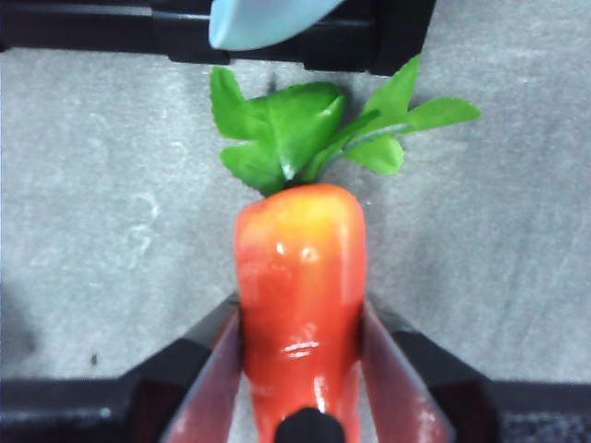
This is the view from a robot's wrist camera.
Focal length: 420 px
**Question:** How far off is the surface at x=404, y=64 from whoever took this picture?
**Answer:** Depth: 15 cm.

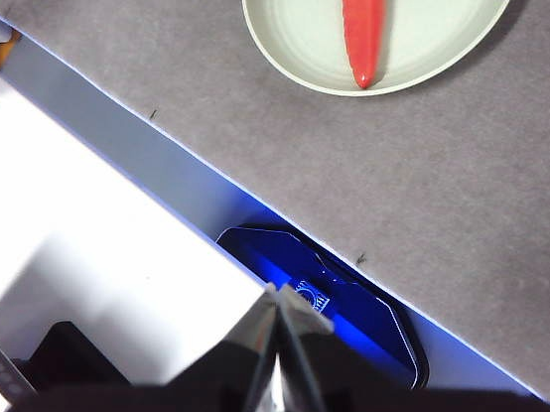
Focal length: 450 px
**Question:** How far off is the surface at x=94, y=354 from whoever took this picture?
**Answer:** Depth: 38 cm.

